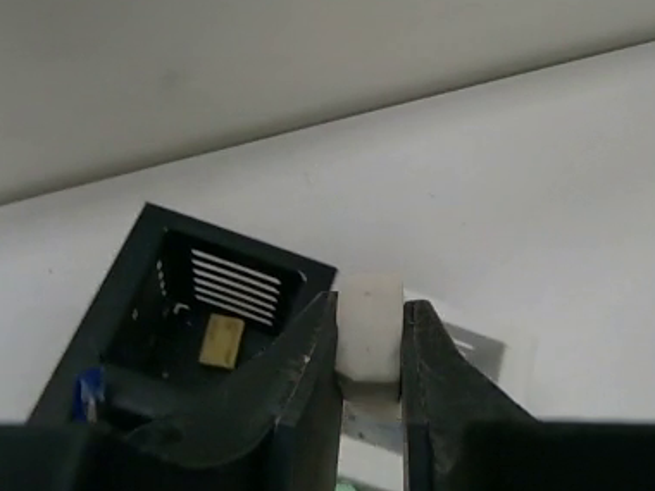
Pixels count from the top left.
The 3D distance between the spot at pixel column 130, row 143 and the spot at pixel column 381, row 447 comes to 28.1 centimetres.
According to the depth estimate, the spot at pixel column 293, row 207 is 51.8 centimetres from the camera.
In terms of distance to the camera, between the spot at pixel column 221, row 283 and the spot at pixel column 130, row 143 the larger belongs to the spot at pixel column 130, row 143.
